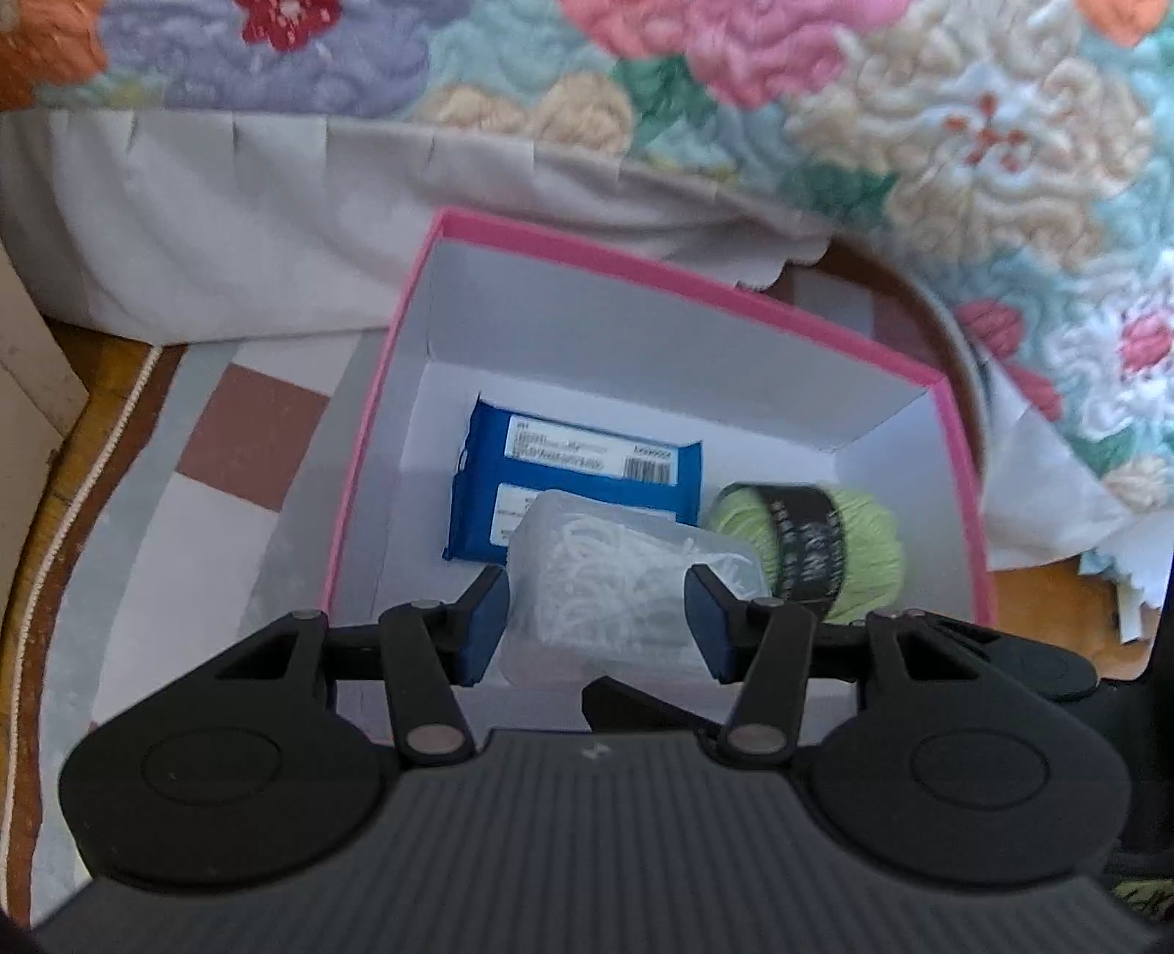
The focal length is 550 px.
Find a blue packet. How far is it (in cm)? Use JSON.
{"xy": [515, 455], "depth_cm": 26.0}
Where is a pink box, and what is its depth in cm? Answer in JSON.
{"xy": [532, 319], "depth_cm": 24.9}
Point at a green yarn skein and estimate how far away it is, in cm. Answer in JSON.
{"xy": [874, 558], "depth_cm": 23.7}
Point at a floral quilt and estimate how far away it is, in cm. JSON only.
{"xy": [996, 144], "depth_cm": 15.1}
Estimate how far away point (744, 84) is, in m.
0.195
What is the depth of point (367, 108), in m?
0.191
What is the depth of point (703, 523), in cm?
28.3
